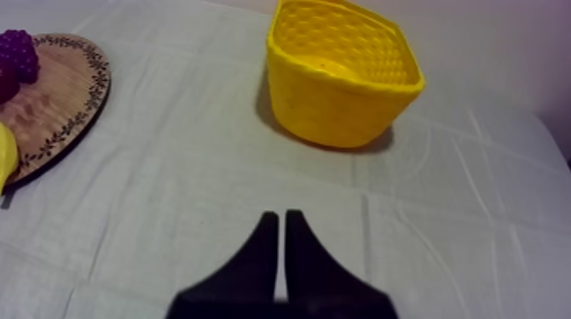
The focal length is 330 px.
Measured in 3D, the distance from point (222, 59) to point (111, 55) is 16.2 cm.
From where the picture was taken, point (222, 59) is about 44.5 cm away.
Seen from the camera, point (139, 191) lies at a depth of 28.4 cm.
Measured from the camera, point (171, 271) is 24.4 cm away.
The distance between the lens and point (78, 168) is 28.1 cm.
